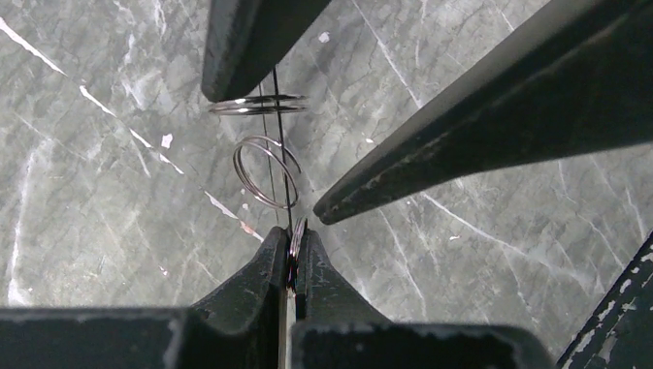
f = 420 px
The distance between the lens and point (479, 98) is five centimetres.
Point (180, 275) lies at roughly twenty-four centimetres from the camera.
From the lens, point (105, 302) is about twenty-three centimetres away.
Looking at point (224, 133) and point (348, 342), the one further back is point (224, 133).
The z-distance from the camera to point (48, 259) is twenty-three centimetres.
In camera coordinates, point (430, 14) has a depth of twenty-six centimetres.
